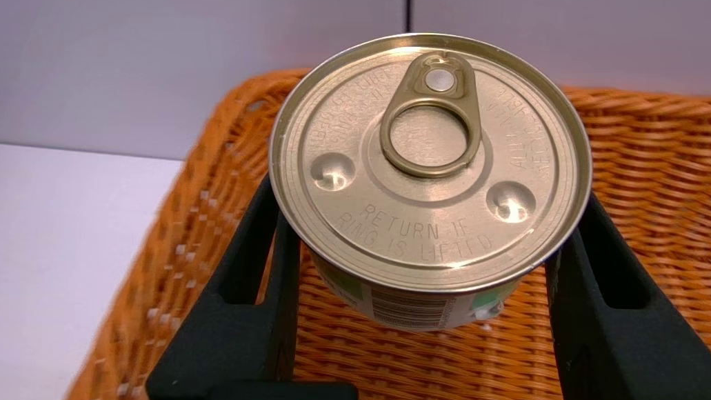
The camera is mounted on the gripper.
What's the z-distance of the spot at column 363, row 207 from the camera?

about 92 millimeters

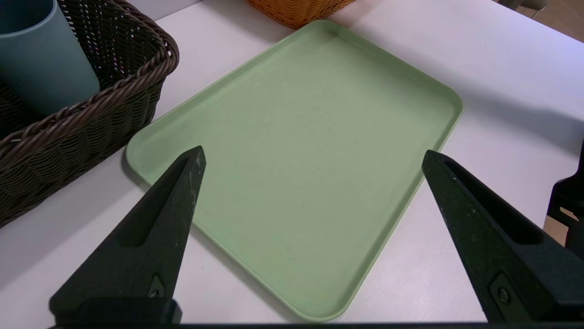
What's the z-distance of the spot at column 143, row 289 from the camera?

about 69 millimeters

